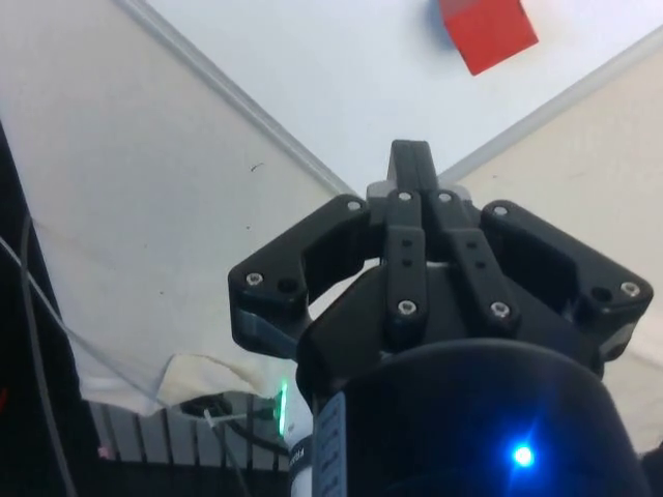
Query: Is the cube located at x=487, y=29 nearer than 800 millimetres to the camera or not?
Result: Yes
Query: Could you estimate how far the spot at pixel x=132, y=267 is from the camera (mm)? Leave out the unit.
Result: 689
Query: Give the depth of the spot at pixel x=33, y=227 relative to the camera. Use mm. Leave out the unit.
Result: 653
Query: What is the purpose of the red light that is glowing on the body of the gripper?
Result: The light glowing on the body of the gripper is blue rather than red, and its purpose cannot be determined from the photograph.
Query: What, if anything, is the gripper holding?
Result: Nothing; its fingers are closed and empty.
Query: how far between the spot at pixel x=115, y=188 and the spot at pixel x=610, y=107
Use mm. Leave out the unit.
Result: 455
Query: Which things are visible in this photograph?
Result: The photograph shows a black robotic gripper with a lit indicator, a red block, a white board with a pale border, a light-coloured cloth-like surface, and some cables.
